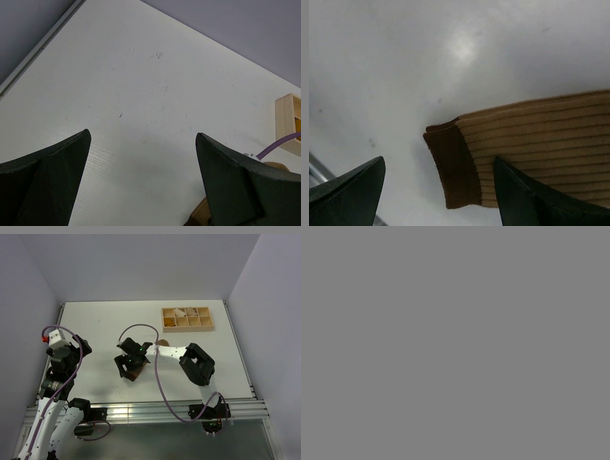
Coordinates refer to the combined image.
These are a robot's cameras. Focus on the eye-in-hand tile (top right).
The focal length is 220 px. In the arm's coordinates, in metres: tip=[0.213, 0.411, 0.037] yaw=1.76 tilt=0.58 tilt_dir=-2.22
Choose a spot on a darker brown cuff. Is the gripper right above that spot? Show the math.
Darker brown cuff: pixel (455, 165)
Going straight down, the gripper lands at: (449, 150)
Error right in the picture ≈ 0.005 m
Error up in the picture ≈ -0.012 m
Picture right, in the arm's axes = (cos(yaw), sin(yaw)) = (cos(1.76), sin(1.76)) = (-0.188, 0.982)
Picture up, in the arm's axes = (-sin(yaw), cos(yaw)) = (-0.982, -0.188)
Move = error right · picture right + error up · picture up = 0.005 · (-0.188, 0.982) + (-0.012) · (-0.982, -0.188) = (0.011, 0.007) m
Goal = tip + move = (0.213, 0.411) + (0.011, 0.007) = (0.224, 0.418) m
Length of the move = √(0.011² + 0.007²) = 0.013 m
Lined up (within 0.02 m)? 0.013 < 0.02, so yes
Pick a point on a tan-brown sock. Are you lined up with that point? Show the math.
Tan-brown sock: pixel (544, 147)
Going straight down, the gripper lands at: (449, 150)
Error right in the picture ≈ 0.063 m
Error up in the picture ≈ 0.014 m
Picture right, in the arm's axes = (cos(yaw), sin(yaw)) = (cos(1.76), sin(1.76)) = (-0.188, 0.982)
Picture up, in the arm's axes = (-sin(yaw), cos(yaw)) = (-0.982, -0.188)
Move = error right · picture right + error up · picture up = 0.063 · (-0.188, 0.982) + 0.014 · (-0.982, -0.188) = (-0.026, 0.059) m
Goal = tip + move = (0.213, 0.411) + (-0.026, 0.059) = (0.187, 0.470) m
Length of the move = √((-0.026)² + 0.059²) = 0.064 m
Lined up (within 0.02 m)? 0.064 ≥ 0.02, so no
